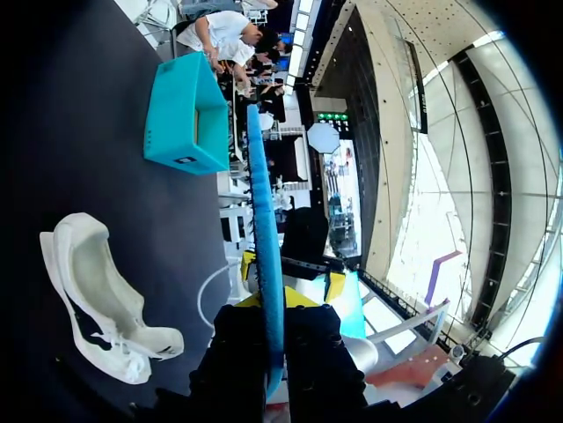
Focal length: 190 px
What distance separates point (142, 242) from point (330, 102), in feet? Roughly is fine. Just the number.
27
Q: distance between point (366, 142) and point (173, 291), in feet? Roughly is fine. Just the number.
23
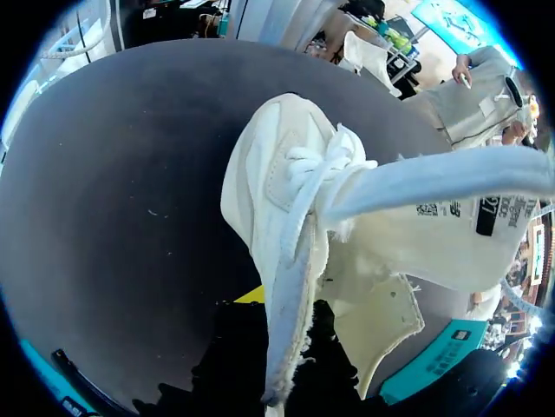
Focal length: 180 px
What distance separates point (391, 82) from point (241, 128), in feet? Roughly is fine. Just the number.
7
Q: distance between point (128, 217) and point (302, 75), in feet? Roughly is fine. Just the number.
1
